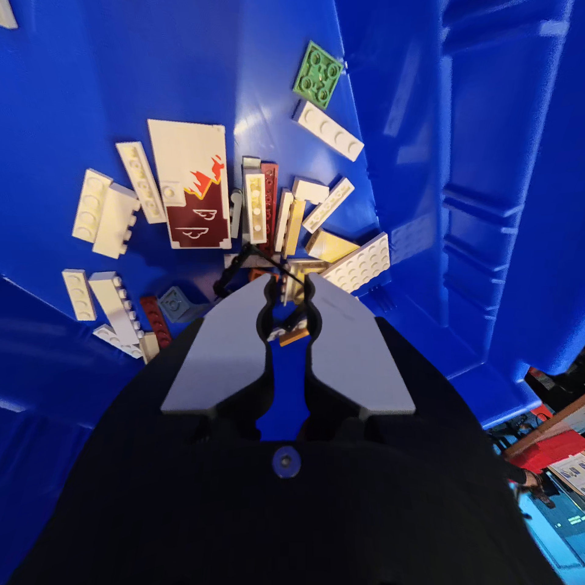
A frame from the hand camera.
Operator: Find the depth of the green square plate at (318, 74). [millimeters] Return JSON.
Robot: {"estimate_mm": 99}
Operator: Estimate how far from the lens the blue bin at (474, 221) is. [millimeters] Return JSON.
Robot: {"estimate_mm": 87}
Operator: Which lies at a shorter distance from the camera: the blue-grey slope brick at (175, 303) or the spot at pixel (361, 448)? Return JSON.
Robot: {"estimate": "spot at pixel (361, 448)"}
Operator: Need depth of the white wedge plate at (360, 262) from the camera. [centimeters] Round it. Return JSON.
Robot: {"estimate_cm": 15}
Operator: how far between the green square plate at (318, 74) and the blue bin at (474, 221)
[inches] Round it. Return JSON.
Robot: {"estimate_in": 3}
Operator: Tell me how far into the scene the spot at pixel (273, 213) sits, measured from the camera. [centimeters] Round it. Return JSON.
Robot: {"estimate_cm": 13}
